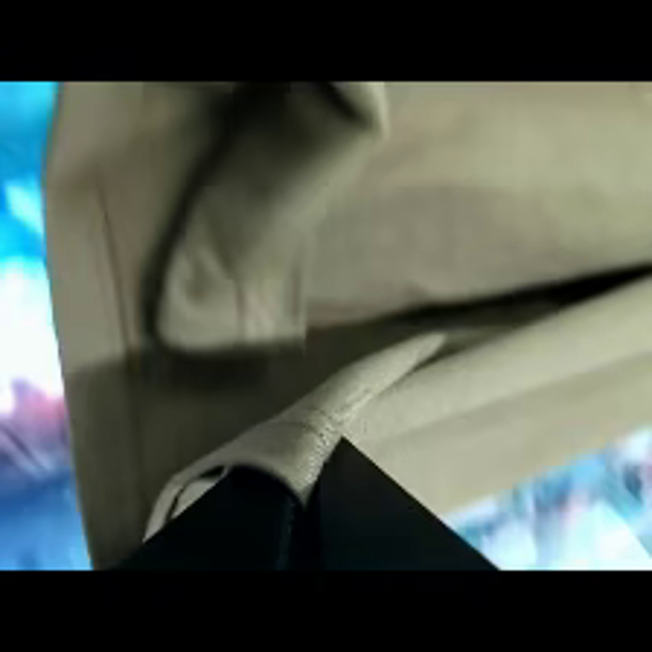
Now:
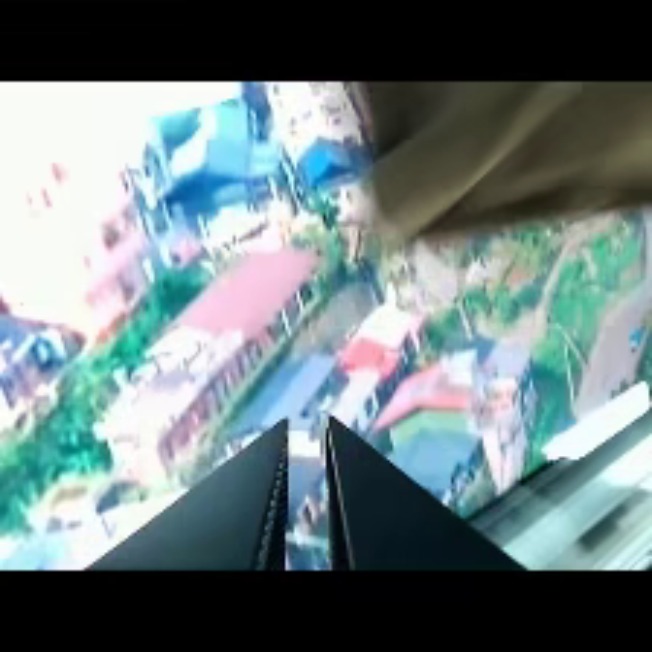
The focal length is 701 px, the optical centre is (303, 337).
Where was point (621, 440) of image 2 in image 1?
out of view
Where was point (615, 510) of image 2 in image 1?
out of view
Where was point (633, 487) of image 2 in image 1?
out of view
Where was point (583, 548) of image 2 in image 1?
out of view
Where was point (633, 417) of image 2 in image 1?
out of view
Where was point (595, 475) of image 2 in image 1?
out of view
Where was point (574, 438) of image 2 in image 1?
out of view
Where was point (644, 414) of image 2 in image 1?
out of view
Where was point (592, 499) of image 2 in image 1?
out of view
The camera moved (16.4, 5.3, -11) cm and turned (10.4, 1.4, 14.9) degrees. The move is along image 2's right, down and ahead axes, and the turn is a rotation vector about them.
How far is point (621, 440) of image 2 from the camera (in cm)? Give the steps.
Same point in image 1: out of view, so can't triangulate
Depth ≈ 68.1 cm
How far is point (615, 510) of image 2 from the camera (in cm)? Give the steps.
Same point in image 1: out of view, so can't triangulate
Depth ≈ 67.3 cm
